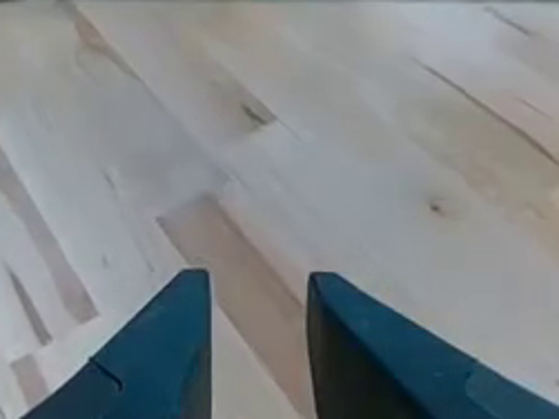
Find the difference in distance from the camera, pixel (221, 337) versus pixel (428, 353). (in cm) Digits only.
22.1
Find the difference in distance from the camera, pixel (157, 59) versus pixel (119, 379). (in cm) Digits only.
34.9
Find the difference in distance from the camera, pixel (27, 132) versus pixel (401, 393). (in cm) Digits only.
30.7
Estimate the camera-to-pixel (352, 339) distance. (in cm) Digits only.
8.4
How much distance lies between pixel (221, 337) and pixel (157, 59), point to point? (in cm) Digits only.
19.0
